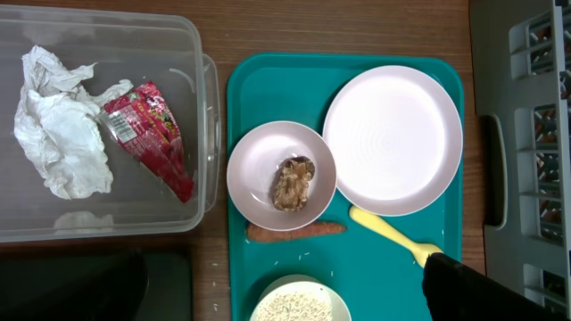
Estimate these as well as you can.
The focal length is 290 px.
- farther from camera: the spot at pixel (236,193) or the spot at pixel (365,68)?
- the spot at pixel (365,68)
- What is the distance between the camera and the spot at pixel (14,43) in mm? A rough figure will do. Spell it out.
- two hundred eighty-five millimetres
- Camera distance of the spot at pixel (445,80) in mm? A rough figure will do. Spell it out.
- three hundred eighty millimetres
- How far from the camera would you say the spot at pixel (376,199) is in mm? A rough figure will do. Spell it out.
- three hundred seventy-five millimetres
